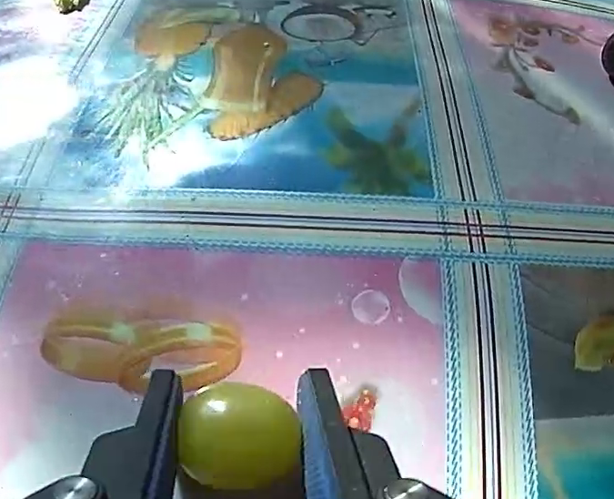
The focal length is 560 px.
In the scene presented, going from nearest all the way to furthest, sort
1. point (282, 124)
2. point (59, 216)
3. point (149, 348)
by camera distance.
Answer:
point (149, 348)
point (59, 216)
point (282, 124)

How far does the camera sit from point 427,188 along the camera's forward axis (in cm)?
16.5

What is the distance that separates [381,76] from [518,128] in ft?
0.17

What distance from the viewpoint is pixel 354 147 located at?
0.17m

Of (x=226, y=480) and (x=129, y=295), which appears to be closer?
(x=226, y=480)

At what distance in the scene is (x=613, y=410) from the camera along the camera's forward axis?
12.3cm

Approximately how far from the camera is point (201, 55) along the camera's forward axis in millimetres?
205

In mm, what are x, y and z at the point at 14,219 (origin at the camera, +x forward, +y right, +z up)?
(158, -91, 9)

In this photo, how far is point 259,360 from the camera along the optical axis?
13.3 centimetres

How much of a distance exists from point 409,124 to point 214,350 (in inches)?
3.90

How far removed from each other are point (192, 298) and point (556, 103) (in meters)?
0.15

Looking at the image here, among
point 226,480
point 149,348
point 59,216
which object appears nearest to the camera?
point 226,480

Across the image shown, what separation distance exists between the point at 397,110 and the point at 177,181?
0.254 feet

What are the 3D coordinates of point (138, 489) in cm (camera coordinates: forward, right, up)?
(7.8, -2.5, -3.7)

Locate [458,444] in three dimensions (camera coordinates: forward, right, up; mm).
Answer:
(121, 36, -44)

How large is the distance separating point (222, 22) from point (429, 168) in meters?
0.11

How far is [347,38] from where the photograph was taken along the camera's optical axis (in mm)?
211

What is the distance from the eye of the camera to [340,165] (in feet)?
0.56

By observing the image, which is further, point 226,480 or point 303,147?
point 303,147

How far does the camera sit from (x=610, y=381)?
128 millimetres

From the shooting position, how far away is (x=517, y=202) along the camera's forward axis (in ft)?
0.53

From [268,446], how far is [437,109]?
12.9 cm

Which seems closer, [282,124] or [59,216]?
[59,216]
